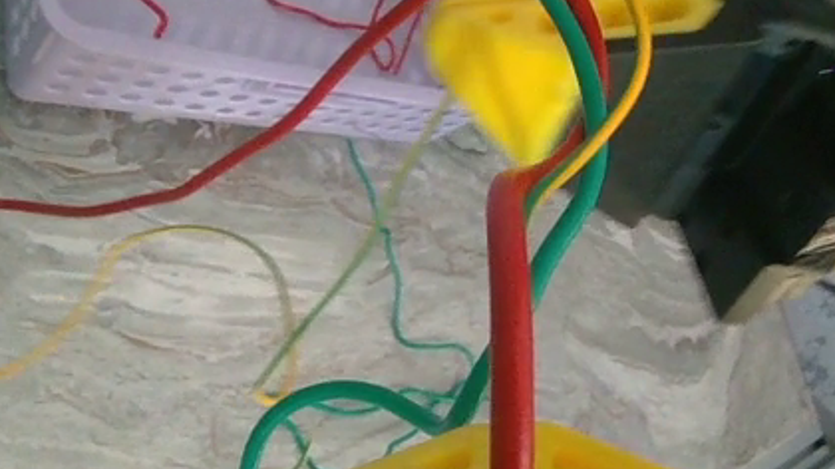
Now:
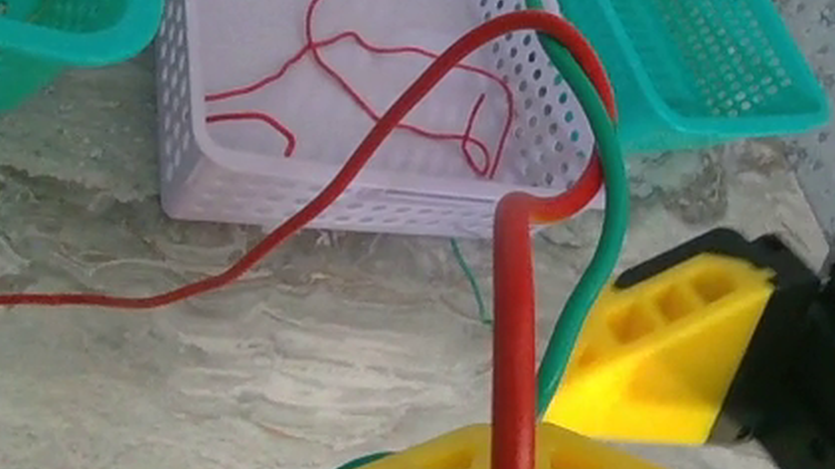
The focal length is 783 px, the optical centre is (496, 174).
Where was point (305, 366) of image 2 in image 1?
[177, 271]
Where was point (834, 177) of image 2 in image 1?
hidden
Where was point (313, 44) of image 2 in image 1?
out of view
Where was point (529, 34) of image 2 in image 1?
out of view
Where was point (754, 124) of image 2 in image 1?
hidden
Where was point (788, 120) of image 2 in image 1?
hidden
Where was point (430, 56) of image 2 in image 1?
out of view
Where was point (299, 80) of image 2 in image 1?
out of view
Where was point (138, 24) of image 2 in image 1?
out of view
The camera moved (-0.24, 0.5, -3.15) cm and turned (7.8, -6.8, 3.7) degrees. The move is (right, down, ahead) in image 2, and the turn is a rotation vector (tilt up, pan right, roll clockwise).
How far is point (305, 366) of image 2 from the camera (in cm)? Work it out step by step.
In image 1: (177, 271)
Lens distortion: small
With the camera's turn undone = (177, 271) rotated by (-7.8, 6.8, -3.7) degrees = (284, 393)
Disparity in y = 393 - 366 = 27 px
Pixels from centre = 393 - 174 = 219 px
Depth = (focal length × move down - pixels from centre × move ahead) / disparity = (783 × 0.5 - 219 × (-3.15)) / 27 = (391.5 - (-689.85)) / 27 = 1081.35 / 27 = 40.0 cm
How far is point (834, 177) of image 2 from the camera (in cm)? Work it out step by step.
In image 1: hidden, so can't triangulate
Depth by eye ≈ 86.1 cm
